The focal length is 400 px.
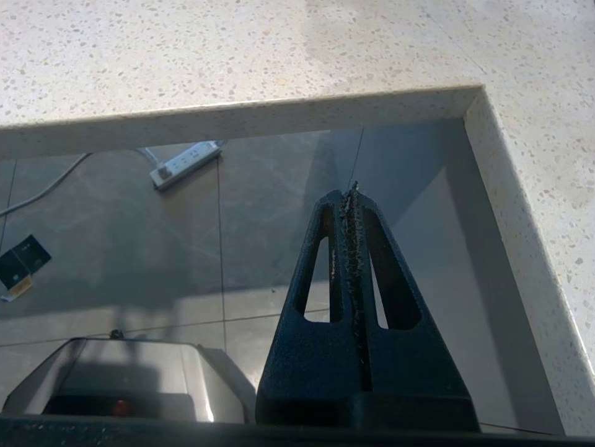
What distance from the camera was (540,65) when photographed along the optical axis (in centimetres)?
27.9

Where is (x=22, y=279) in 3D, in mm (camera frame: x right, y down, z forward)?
(-688, 139, 1011)

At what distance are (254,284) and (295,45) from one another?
80.7 cm

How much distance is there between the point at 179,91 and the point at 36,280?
969 millimetres

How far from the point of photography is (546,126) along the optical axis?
259mm

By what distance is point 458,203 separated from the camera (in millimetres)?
374

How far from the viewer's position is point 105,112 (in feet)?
0.844

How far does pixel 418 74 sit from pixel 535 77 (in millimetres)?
83

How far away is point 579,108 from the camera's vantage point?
0.869 ft

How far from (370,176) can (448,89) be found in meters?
0.435

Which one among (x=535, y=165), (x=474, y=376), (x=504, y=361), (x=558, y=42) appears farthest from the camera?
(x=474, y=376)

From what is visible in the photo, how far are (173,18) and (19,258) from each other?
3.271 feet

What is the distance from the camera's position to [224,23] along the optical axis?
0.940 ft

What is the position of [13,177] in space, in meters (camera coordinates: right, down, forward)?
(-0.783, -0.126, 1.116)

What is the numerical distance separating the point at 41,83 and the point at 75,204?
938mm

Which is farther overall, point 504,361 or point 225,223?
point 225,223

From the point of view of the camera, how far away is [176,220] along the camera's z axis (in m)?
1.083

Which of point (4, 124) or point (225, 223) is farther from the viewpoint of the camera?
point (225, 223)

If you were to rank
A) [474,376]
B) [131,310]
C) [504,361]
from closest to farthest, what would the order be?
[504,361], [474,376], [131,310]

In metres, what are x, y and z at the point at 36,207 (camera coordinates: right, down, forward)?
(-0.698, -0.043, 1.084)

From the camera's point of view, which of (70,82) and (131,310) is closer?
(70,82)

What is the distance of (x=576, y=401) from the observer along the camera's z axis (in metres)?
0.210

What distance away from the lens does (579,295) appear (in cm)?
21.5
